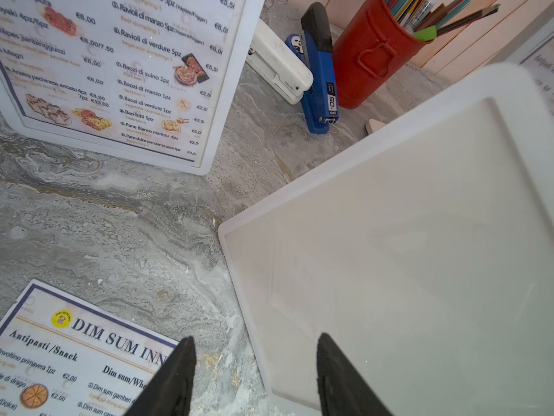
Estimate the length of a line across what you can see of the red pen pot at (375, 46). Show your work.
Real span ≈ 8.2 cm
Opposite edges: (344, 29), (388, 78)
Span in pixels = √((388 − 344)² + (78 − 29)²) = 66 px
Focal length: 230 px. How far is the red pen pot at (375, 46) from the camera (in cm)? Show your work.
Distance = focal length × real span ÷ span in pixels = 230 × 8.2 ÷ 66 = 28.6 cm
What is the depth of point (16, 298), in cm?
17.5
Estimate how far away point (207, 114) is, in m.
0.191
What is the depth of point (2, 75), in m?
0.158
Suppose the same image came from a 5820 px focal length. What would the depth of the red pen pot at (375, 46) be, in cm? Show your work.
Distance = focal length × real span ÷ span in pixels = 5820 × 8.2 ÷ 66 = 723.1 cm
